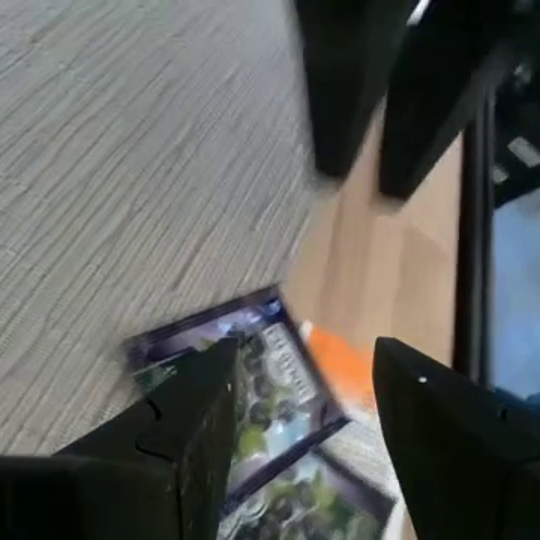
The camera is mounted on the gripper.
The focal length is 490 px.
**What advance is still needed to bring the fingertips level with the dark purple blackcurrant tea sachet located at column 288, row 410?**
57 millimeters

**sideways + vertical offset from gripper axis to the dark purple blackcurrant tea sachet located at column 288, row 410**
5 millimeters right / 54 millimeters down

